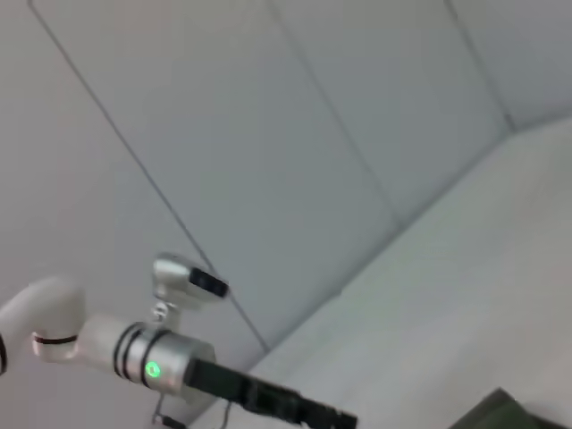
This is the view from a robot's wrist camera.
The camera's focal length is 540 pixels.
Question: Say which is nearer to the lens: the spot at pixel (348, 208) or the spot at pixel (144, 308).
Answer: the spot at pixel (144, 308)

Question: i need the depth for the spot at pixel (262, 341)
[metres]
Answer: 0.979 m

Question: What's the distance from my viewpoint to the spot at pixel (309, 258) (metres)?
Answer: 1.037 m

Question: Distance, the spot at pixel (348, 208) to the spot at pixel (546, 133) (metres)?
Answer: 0.428 m

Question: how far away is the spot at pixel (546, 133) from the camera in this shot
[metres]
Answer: 1.100 m

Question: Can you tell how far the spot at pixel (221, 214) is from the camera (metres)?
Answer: 0.977 m

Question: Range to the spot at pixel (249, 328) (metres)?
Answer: 0.974 m

